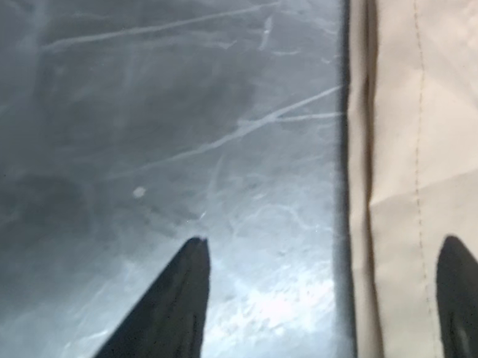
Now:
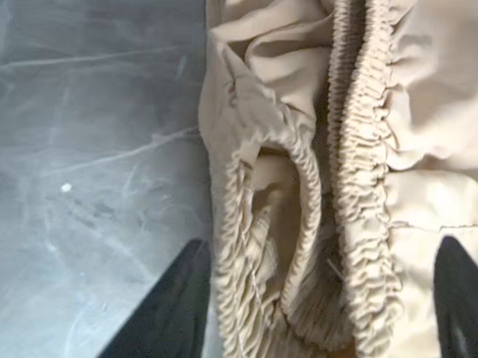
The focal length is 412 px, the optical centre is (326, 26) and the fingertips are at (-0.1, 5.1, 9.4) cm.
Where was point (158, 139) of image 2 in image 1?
[245, 126]
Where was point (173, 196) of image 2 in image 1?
[269, 194]
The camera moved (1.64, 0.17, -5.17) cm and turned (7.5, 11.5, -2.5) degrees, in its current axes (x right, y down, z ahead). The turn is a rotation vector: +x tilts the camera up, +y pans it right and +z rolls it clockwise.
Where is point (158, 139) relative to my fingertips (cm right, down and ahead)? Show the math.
In image 1: (245, 126)
Lens distortion: small
Without the rotation = (245, 126) rotated by (-7.5, -11.5, 2.5) degrees = (142, 188)
Shift in y = 188 - 139 = 49 px
Pixels from centre = 188 - 26 = 162 px
Depth = (focal length * move down - pixels from centre * move ahead) / shift = (412 * 0.17 - 162 * (-5.17)) / 49 = (70.04 - (-837.54)) / 49 = 907.58 / 49 = 18.5 cm
Right of the camera: about -7.5 cm
Down from the camera: about 4.7 cm
From the fingertips = (right, down, depth) - fingertips = (-7.5, 4.7, 18.5) - (-0.1, 5.1, 9.4) = (-7.4, -0.4, 9.1) cm
Between the fingers? no
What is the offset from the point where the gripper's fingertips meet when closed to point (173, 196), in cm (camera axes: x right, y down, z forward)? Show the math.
In image 1: (269, 194)
Lens distortion: small
Without the rotation = (269, 194) rotated by (-7.5, -11.5, 2.5) degrees = (164, 267)
Shift in y = 267 - 196 = 71 px
Pixels from centre = 267 - 26 = 241 px
Depth = (focal length * move down - pixels from centre * move ahead) / shift = (412 * 0.17 - 241 * (-5.17)) / 71 = (70.04 - (-1245.97)) / 71 = 1316.01 / 71 = 18.5 cm
Right of the camera: about -6.9 cm
Down from the camera: about 7.2 cm
From the fingertips = (right, down, depth) - fingertips = (-6.9, 7.2, 18.5) - (-0.1, 5.1, 9.4) = (-6.8, 2.1, 9.1) cm
Between the fingers? no
